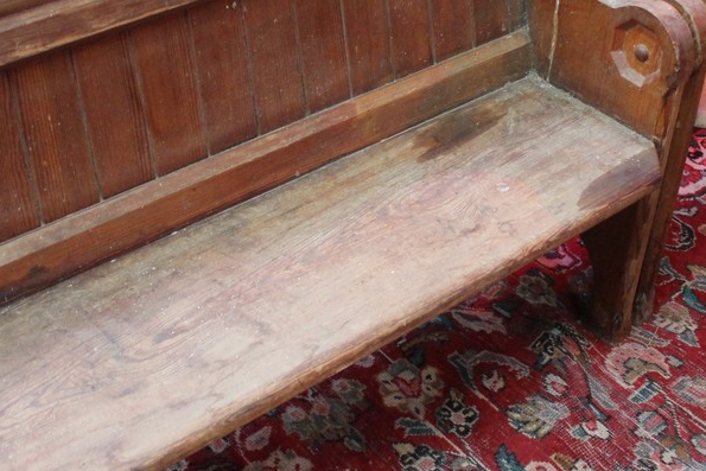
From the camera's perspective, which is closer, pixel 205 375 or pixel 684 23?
pixel 205 375

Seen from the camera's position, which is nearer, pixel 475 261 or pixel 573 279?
pixel 475 261

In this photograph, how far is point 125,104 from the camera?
6.36 feet

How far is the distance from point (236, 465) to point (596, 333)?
828mm

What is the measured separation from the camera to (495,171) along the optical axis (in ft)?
7.40

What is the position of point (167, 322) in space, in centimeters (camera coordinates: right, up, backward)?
(-28, -13, -192)

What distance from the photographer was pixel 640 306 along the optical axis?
2.64 meters

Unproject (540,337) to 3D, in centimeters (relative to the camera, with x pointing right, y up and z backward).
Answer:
(40, -22, -262)

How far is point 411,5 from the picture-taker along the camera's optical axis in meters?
2.27

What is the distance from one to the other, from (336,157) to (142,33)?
1.61 ft

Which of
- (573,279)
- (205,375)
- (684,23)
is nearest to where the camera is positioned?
(205,375)

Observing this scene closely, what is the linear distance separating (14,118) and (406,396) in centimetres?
101

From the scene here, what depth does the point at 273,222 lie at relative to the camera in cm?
211

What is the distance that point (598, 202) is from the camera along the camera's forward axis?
219cm

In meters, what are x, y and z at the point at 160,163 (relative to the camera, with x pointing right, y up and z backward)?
(-0.32, 0.12, -2.03)

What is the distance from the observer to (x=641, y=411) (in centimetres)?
246

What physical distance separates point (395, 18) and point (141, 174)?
0.58 metres

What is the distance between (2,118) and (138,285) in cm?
34

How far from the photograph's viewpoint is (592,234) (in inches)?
98.6

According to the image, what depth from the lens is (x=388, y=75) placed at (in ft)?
7.54

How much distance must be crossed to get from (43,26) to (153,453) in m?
0.62

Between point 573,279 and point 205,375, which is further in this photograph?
point 573,279

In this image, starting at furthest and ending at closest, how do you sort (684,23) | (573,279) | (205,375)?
(573,279), (684,23), (205,375)
